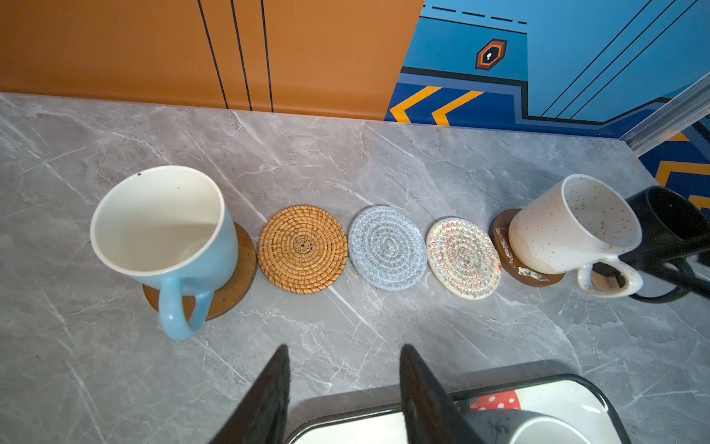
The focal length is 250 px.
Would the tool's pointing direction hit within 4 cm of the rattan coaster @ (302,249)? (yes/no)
No.

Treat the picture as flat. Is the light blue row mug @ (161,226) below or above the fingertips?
Above.

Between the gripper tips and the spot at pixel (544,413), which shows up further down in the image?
The spot at pixel (544,413).

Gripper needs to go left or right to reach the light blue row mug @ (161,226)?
left

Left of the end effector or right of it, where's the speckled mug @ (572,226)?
right

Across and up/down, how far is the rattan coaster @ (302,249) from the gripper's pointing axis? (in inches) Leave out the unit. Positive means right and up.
(-1.9, -3.1)

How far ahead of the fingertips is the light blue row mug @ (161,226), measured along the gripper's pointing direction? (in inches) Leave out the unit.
5.6

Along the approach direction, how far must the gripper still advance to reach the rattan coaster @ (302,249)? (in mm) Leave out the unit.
191

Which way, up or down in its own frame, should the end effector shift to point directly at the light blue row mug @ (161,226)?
down

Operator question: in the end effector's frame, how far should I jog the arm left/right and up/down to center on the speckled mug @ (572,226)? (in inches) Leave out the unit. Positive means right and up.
(9.4, -1.5)

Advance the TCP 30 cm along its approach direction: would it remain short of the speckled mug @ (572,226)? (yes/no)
No.

